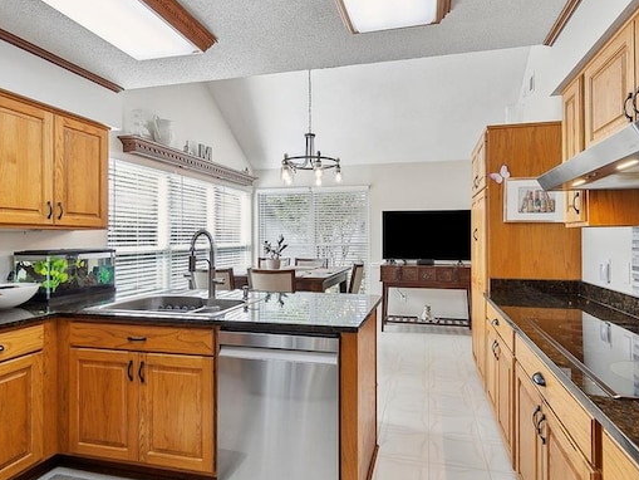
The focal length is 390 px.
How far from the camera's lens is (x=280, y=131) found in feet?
19.8

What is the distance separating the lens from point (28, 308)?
241 centimetres

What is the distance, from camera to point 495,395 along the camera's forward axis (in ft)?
8.36

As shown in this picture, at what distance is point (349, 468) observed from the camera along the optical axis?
1791 mm

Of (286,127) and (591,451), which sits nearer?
(591,451)

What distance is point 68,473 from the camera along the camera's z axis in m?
2.25

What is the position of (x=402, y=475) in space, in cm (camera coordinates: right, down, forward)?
(46, 129, 216)

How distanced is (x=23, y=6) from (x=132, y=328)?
1.79 meters

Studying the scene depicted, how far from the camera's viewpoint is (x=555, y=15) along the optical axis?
6.91 feet

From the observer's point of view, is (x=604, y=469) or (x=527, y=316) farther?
(x=527, y=316)

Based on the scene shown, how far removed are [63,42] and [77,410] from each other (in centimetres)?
218

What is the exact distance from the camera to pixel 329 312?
2.10 meters

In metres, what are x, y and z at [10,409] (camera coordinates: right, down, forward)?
(-1.51, 0.83, 2.03)

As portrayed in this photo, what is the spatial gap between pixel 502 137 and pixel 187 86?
3.78 metres

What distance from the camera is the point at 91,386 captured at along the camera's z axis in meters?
2.18

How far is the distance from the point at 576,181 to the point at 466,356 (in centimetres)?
305

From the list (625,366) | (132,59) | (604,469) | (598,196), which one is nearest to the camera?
(604,469)

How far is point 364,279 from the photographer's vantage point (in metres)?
6.19

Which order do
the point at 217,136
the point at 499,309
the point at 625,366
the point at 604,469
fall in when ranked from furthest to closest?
1. the point at 217,136
2. the point at 499,309
3. the point at 625,366
4. the point at 604,469

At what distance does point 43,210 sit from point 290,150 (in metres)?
4.22

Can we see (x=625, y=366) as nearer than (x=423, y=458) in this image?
Yes

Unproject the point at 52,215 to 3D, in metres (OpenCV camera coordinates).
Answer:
(-1.71, -0.16, 2.63)

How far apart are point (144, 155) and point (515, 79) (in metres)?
4.31
